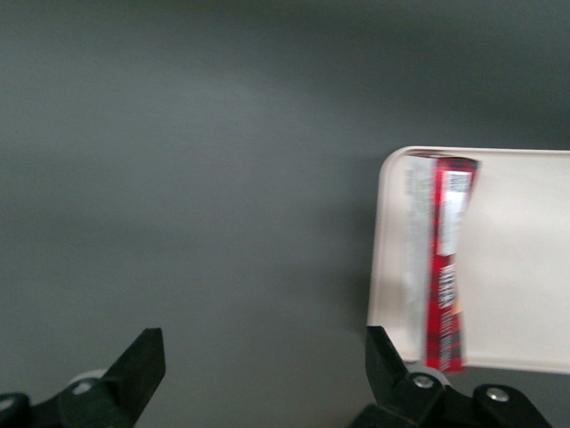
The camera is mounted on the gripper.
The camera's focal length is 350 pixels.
The fingertips would draw even with the red cookie box near (445, 267) after a forward move of 0.143 m.
In the photo, the red cookie box near (445, 267) is found to the right of the gripper.
